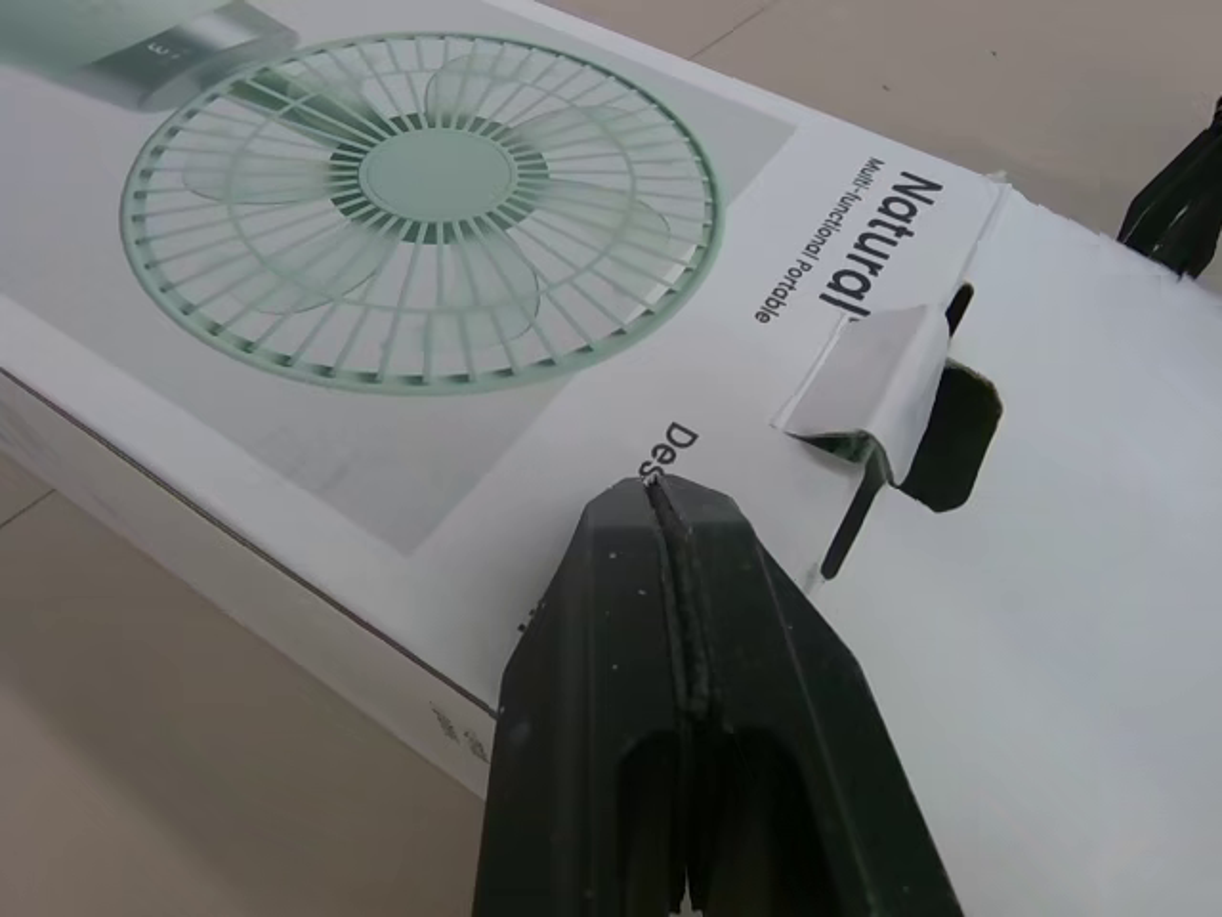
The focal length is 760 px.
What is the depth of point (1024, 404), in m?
0.129
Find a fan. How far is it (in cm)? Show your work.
Pixel: (430, 214)
Endpoints: (123, 213), (720, 213)
Size in pixels = 720 - 123 = 597 px
Physical size ≈ 10.4 cm
Depth = focal length × physical size / size in pixels = 760 × 10.4 / 597 = 13.2 cm
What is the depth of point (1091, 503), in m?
0.118
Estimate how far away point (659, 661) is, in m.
0.062
